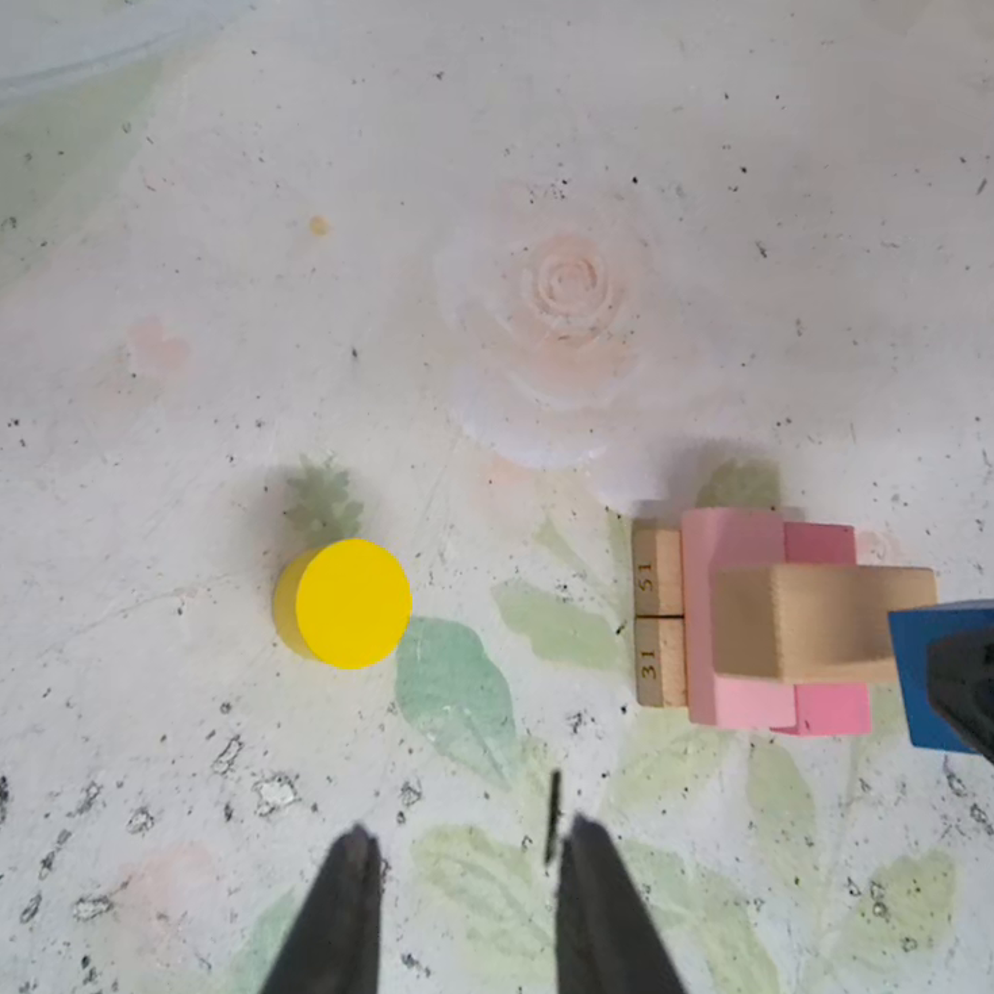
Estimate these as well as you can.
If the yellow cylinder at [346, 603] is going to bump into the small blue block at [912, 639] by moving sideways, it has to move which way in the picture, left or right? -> right
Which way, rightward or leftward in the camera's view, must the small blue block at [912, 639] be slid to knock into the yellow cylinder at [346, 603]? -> leftward
